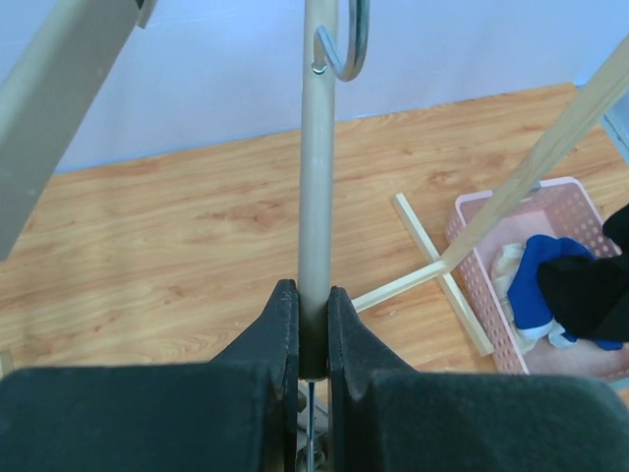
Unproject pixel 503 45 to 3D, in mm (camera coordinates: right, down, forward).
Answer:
(313, -315, 695)

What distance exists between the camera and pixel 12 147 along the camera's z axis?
14.0cm

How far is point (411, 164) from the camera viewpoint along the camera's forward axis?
727mm

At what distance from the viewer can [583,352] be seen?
601mm

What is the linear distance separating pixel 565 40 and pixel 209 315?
2.460 feet

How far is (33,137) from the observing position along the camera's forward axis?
5.90 inches

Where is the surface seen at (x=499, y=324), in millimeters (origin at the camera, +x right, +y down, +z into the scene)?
(241, 116, 546)

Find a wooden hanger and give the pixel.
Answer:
[317, 197]

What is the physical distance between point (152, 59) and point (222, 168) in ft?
0.657

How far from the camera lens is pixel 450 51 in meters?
0.677

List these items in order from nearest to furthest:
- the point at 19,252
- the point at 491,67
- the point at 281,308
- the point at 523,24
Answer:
the point at 281,308 < the point at 19,252 < the point at 523,24 < the point at 491,67

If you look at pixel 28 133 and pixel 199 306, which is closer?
pixel 28 133

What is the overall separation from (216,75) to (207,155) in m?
0.152

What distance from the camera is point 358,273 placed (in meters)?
0.635

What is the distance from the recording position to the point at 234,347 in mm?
90

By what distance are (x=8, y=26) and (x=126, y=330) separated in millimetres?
381

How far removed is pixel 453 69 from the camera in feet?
2.344
